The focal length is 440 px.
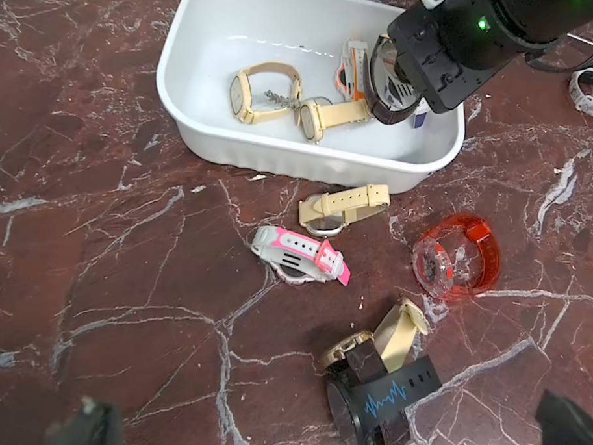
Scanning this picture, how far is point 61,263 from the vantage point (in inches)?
13.03

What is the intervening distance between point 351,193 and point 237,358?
0.14 metres

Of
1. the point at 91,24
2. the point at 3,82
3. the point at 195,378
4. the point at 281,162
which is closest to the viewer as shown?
the point at 195,378

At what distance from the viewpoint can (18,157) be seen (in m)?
0.36

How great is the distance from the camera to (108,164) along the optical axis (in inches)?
14.28

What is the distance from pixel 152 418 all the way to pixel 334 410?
118mm

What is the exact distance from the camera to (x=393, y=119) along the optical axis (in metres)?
0.36

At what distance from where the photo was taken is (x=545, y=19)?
7.66 inches

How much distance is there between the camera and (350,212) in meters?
0.36

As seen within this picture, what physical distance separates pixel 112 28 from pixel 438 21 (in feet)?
1.02

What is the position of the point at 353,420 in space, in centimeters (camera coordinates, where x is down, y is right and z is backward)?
(10.8, 3.5, -27.0)

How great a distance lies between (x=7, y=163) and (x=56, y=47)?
0.372 feet

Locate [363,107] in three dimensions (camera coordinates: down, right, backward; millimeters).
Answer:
(-96, 60, -375)

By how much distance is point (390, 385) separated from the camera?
0.27m

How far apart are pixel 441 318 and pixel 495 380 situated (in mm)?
57

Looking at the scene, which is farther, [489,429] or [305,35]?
[305,35]

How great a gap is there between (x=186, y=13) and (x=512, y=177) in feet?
1.09

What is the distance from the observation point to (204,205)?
36.2cm

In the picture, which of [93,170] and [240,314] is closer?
[240,314]

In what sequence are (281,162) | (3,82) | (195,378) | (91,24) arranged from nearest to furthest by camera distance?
(195,378) < (281,162) < (3,82) < (91,24)

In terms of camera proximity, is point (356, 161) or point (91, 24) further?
point (91, 24)

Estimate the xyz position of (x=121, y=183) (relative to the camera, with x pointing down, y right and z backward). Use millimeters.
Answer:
(-31, -138, -359)

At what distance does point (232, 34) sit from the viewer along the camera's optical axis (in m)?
0.41
